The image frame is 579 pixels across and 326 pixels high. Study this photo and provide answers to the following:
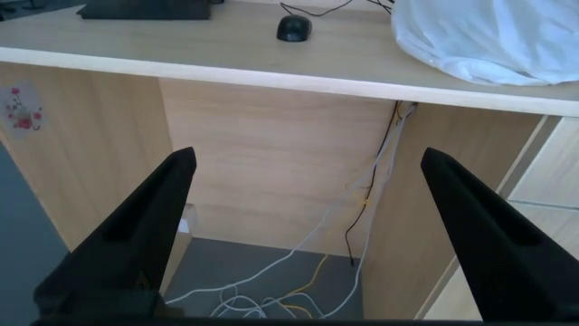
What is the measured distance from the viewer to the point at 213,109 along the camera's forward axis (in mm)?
891

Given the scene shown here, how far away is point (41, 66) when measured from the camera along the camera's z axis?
1.707ft

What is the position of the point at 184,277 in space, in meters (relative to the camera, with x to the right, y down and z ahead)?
(-0.387, 0.417, 1.130)

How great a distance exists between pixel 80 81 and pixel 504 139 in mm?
764

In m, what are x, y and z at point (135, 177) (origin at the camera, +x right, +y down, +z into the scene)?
(-0.415, 0.026, 0.816)

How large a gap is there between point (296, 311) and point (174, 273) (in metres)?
0.488

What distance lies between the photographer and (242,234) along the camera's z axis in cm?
122.9

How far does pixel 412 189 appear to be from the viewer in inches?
27.87

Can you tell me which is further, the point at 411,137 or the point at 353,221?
the point at 353,221

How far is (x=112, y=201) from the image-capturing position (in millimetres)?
743

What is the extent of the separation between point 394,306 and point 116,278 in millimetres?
823

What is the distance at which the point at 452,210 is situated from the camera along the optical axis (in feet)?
0.349

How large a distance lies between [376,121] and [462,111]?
323mm

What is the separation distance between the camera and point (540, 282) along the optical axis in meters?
0.068

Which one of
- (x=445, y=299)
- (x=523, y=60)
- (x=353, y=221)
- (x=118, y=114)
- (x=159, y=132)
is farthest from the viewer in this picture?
(x=353, y=221)

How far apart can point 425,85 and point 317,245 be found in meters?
0.959

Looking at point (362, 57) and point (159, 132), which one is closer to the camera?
point (362, 57)

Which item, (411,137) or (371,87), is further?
(411,137)

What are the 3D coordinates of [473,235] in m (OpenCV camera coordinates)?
(0.060, 0.022, 0.093)

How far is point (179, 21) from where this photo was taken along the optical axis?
1.748 ft

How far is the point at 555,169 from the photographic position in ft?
1.250

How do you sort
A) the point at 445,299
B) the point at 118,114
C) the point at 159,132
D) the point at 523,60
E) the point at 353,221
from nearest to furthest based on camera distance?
1. the point at 523,60
2. the point at 445,299
3. the point at 118,114
4. the point at 159,132
5. the point at 353,221

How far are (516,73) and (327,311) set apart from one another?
3.123ft
